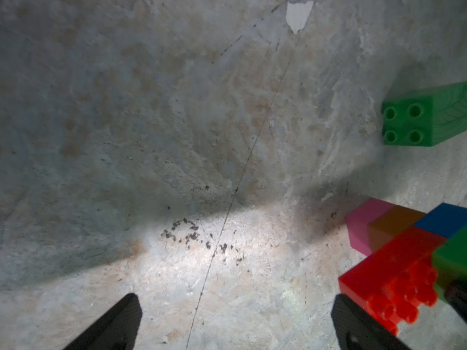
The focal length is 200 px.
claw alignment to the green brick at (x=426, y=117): Right 13 centimeters; up 6 centimeters
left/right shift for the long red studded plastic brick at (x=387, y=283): Right 8 centimeters
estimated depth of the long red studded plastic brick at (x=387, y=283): 11 centimeters
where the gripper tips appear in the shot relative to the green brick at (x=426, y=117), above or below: Below
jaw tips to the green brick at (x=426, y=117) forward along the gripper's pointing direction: 8 centimeters
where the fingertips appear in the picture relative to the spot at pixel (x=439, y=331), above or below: Above
